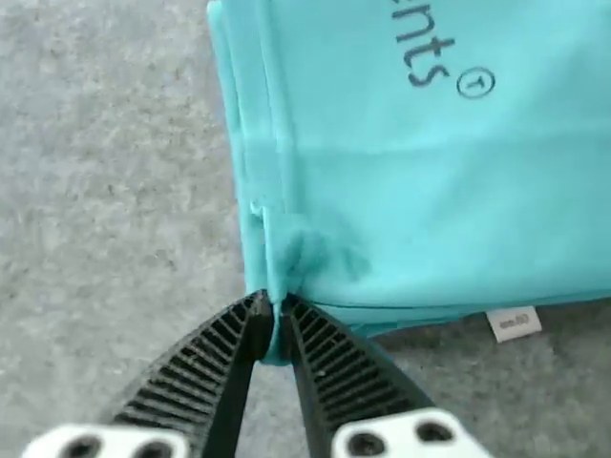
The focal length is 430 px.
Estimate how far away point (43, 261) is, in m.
0.175
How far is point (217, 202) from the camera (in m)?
0.162
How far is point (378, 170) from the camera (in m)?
0.135
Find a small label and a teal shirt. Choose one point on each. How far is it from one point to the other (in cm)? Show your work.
Small label: at (510, 323), depth ≈ 13.6 cm
Teal shirt: at (421, 143), depth ≈ 13.3 cm
Difference across the image ≈ 6.3 cm
Depth difference = 13.6 - 13.3 = 0.3 cm
Total distance = √(difference across the image² + depth difference²) = √(6.3² + 0.3²) = 6.3 cm
